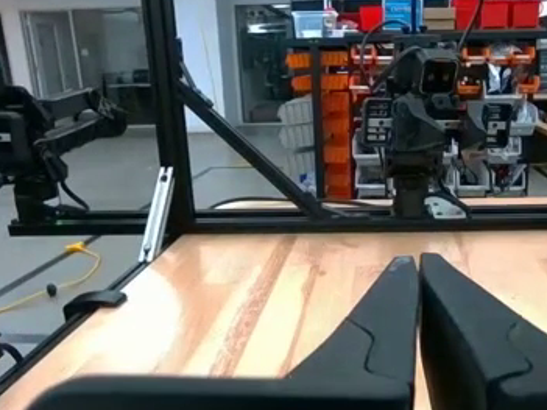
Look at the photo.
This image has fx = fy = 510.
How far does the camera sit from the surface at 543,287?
Close to 53.1 cm.
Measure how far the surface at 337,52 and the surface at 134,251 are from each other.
205.5 cm or so.
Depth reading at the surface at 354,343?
I'd say 6.6 cm.
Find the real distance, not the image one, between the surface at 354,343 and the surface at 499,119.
62.9 cm
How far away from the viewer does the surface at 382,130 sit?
Its depth is about 58.0 cm.
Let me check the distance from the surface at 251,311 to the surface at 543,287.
My estimate is 32.7 cm.
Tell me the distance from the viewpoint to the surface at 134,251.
I'd say 82.3 cm.
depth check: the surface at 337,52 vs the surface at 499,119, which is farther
The surface at 337,52 is the farther one.
